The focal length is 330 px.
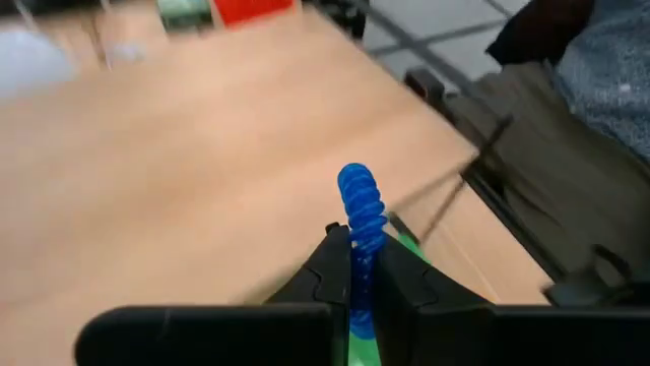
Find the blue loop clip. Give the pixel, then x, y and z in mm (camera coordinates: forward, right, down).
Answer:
[361,207], at (95, 10, 6)

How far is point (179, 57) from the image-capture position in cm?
23.5

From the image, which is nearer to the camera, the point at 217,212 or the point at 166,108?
the point at 217,212

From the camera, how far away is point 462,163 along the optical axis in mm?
189

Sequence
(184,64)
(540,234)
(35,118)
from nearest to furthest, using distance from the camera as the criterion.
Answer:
(35,118) < (184,64) < (540,234)

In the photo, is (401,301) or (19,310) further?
(19,310)

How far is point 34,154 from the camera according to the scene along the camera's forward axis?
18.0cm

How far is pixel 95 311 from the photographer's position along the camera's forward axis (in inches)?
5.29

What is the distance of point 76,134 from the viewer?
0.619 feet

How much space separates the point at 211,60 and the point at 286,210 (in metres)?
0.139

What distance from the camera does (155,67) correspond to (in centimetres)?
22.7

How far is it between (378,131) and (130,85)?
16.5 centimetres

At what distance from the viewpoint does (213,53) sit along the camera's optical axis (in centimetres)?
24.0

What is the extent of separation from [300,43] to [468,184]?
0.769 feet

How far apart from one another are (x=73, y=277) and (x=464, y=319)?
164mm

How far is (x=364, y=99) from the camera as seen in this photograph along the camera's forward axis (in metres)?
0.215

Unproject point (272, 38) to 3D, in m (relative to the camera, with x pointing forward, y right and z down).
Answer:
(0.254, -0.043, -0.114)

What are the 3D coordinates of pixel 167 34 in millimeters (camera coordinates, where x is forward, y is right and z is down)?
(490, -242, -228)
